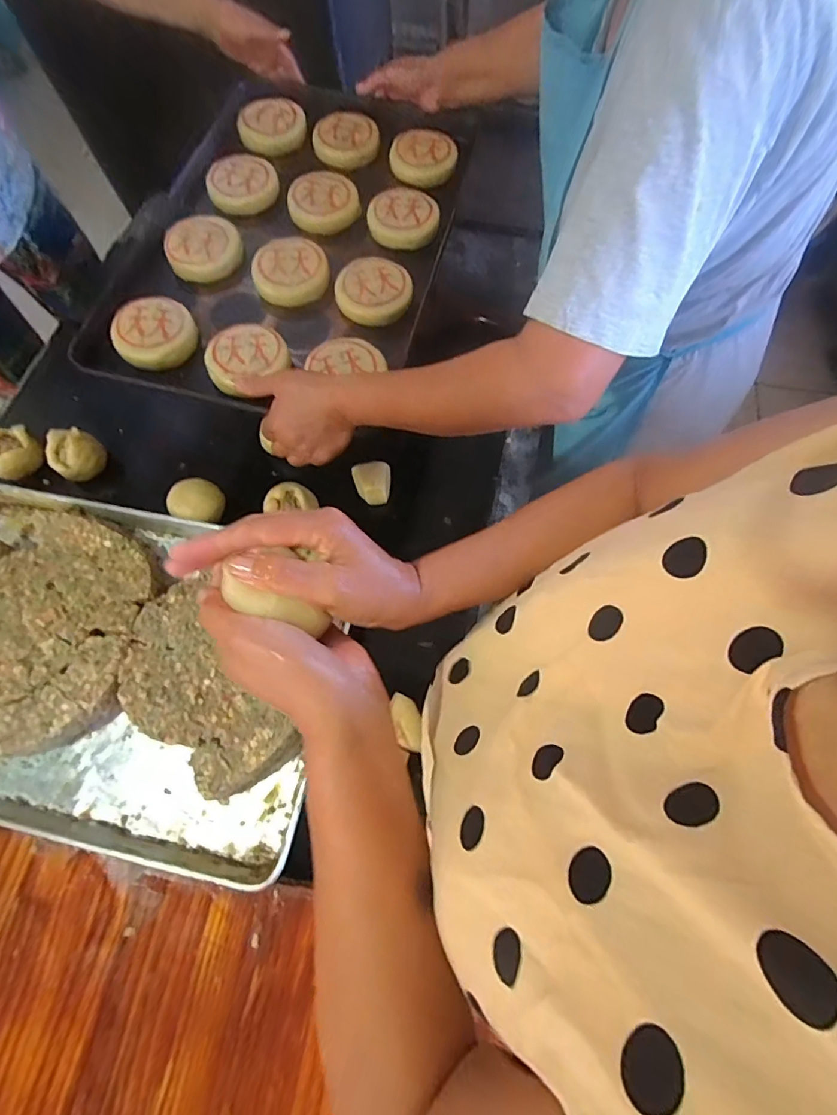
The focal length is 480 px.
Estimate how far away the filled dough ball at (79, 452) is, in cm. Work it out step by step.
Edge pixels: (45, 455), (107, 455)
True size ≈ 9.7 cm
Size in pixels = 107 - 45 = 62 px
Distance = focal length * true size / size in pixels = 480 * 9.7 / 62 = 75.1 cm
